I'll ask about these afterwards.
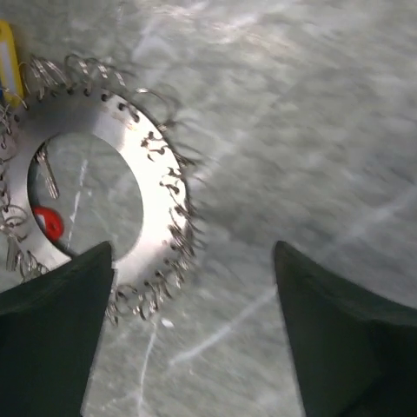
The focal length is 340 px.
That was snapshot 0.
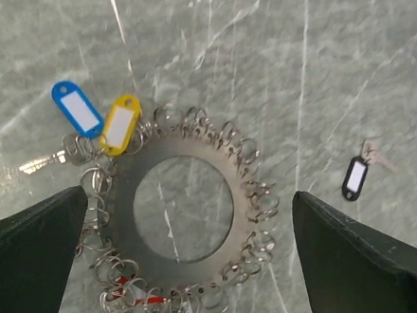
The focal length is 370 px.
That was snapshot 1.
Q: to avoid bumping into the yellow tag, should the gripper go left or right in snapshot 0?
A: right
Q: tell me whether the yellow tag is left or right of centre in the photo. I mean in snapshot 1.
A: left
